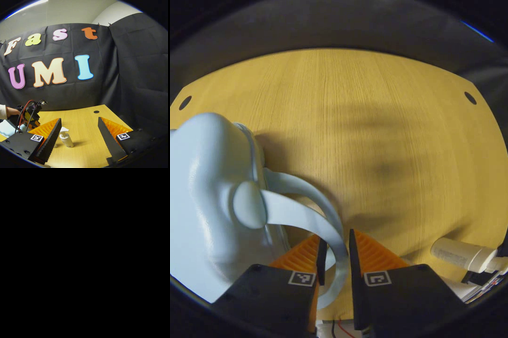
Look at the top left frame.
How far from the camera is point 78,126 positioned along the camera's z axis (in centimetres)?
48.8

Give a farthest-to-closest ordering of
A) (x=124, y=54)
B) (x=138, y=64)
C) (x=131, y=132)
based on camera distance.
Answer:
(x=124, y=54) > (x=138, y=64) > (x=131, y=132)

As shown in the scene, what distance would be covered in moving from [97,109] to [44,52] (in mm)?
949

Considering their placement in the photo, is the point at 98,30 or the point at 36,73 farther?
the point at 98,30

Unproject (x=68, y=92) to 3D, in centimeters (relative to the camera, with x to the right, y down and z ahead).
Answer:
(-16.7, 10.1, 76.9)

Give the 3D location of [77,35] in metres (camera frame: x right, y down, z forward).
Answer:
(-0.075, -0.724, 0.797)

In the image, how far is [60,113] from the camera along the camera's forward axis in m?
0.707

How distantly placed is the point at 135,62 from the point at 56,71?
0.868m

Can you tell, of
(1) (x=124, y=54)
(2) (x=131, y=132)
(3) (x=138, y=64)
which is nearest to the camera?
(2) (x=131, y=132)

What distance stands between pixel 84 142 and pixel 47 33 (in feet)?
4.494

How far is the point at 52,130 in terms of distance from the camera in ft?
0.287

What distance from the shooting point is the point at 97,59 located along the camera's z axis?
83.8cm

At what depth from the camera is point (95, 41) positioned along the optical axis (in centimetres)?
84.5

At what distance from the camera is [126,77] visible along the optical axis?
79.4cm

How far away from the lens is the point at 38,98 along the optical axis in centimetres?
70.9

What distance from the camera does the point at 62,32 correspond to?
77.8 centimetres

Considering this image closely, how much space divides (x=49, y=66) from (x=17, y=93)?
1.863ft

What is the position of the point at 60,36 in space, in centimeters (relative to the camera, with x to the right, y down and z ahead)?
(-30.2, -72.2, 77.8)

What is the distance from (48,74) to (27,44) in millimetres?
651

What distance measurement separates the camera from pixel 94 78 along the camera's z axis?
0.819 m

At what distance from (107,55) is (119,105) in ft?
2.499

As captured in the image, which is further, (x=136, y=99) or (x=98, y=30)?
(x=98, y=30)
